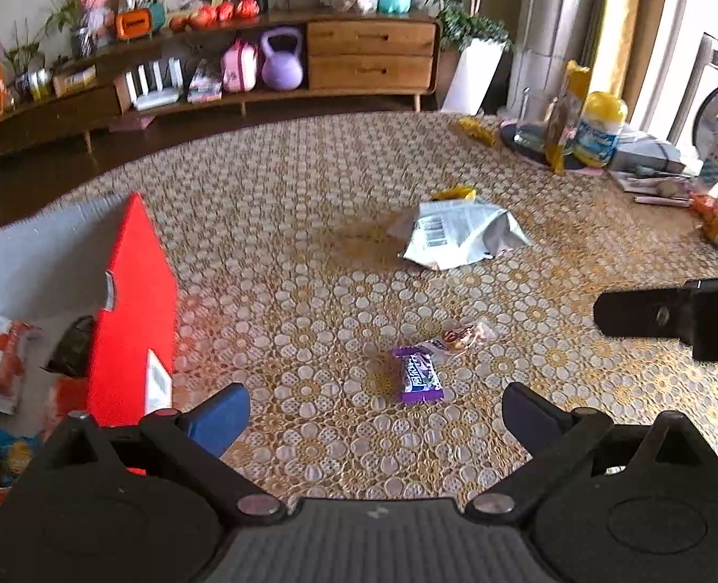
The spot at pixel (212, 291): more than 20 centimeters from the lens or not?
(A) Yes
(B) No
(A) Yes
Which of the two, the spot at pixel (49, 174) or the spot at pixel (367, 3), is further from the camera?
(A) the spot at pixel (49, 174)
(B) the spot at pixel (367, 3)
(A) the spot at pixel (49, 174)
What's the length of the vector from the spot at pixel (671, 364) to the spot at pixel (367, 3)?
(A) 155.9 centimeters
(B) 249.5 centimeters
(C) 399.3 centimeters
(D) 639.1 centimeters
(A) 155.9 centimeters
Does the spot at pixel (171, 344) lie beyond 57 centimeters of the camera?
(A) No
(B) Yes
(A) No
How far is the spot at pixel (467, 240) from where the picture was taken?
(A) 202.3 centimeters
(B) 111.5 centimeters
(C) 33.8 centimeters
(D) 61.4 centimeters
(C) 33.8 centimeters
